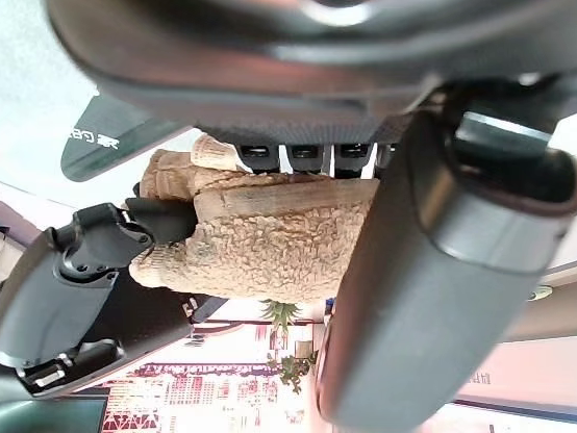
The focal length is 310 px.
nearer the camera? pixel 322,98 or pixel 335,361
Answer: Pretty sure it's pixel 322,98.
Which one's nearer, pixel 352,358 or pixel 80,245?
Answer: Pixel 352,358 is in front.
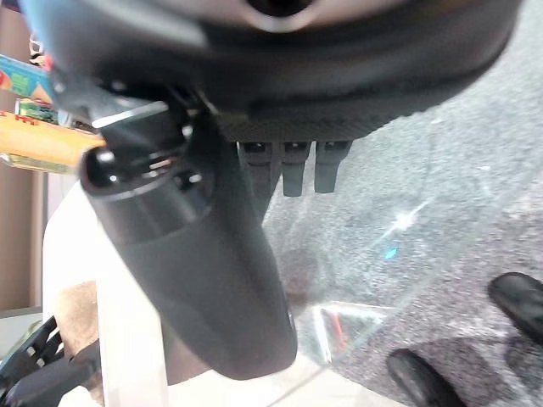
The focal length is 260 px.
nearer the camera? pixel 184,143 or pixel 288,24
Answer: Pretty sure it's pixel 288,24.
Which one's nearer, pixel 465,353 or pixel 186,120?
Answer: Pixel 186,120 is in front.
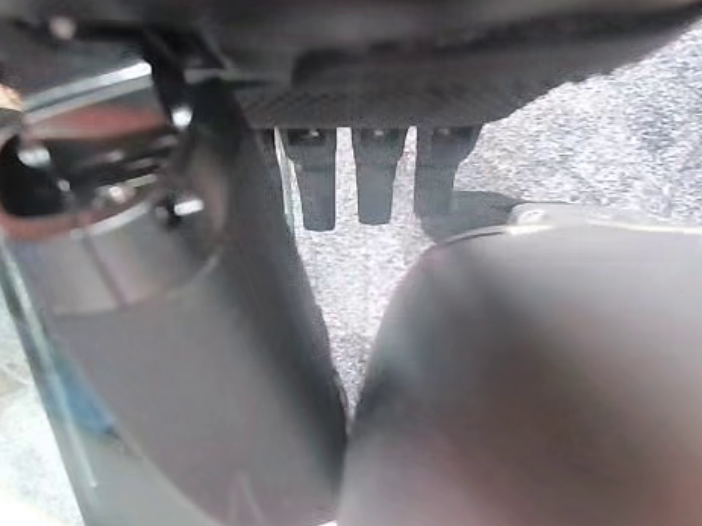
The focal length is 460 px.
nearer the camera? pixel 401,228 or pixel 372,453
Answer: Pretty sure it's pixel 372,453.
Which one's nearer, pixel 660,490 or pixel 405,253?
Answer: Pixel 660,490 is in front.
